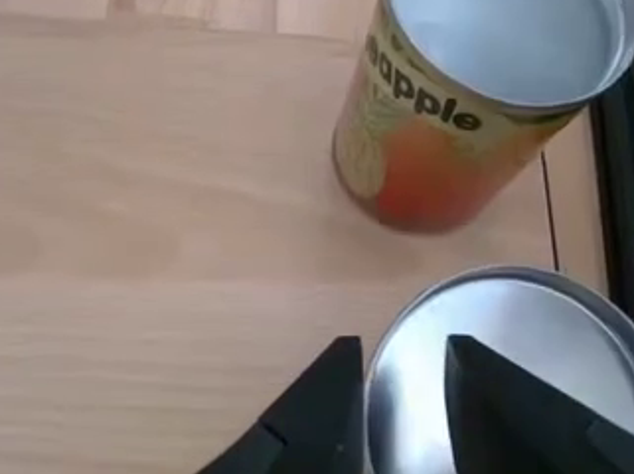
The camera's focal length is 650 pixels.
Query: What's the vertical misalignment between the gripper heading and the can at column 502, row 36, seen in the wrist cam?
Result: 0.052 m up relative to the gripper axis.
Query: Sideways distance, fingertips to the can at column 502, row 36?
Result: Should be 0.028 m to the right.
Query: if the hand moves 0.18 m straight ahead, does it still fall short of the can at column 502, row 36
Write 1 for yes and 0 for no.
Result: 0
